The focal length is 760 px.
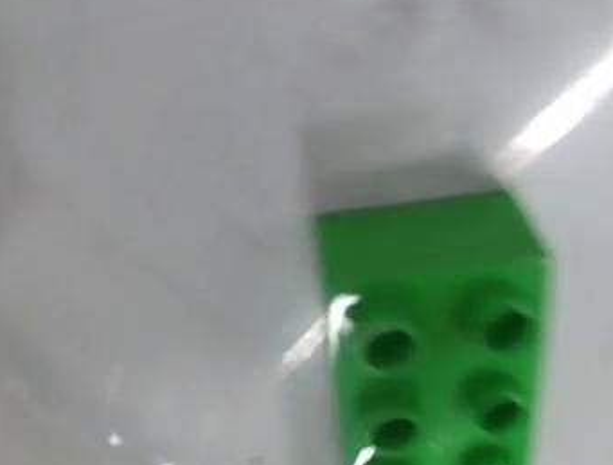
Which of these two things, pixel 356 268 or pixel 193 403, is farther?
pixel 193 403

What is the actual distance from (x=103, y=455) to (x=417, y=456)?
0.192ft

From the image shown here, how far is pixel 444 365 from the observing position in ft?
0.377

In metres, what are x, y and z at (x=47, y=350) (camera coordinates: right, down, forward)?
(-0.045, 0.021, 0.127)

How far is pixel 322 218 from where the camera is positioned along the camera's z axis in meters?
0.127

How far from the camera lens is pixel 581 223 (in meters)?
0.135

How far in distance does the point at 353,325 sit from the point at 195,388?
39 mm

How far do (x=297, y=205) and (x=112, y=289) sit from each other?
0.112 feet

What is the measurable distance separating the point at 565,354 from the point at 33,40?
0.373 feet

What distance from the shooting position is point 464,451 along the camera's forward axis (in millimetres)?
123

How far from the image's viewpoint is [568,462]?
0.153 meters

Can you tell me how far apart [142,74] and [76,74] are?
10mm

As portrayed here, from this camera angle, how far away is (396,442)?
0.391 feet

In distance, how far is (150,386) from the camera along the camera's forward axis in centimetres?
13.3

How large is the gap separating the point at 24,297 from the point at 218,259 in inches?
1.34

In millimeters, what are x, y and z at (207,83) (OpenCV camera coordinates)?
(-15, -23, 118)

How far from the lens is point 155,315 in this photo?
128 mm

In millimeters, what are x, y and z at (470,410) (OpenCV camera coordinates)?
(27, 29, 118)

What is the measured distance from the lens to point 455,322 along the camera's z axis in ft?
0.366
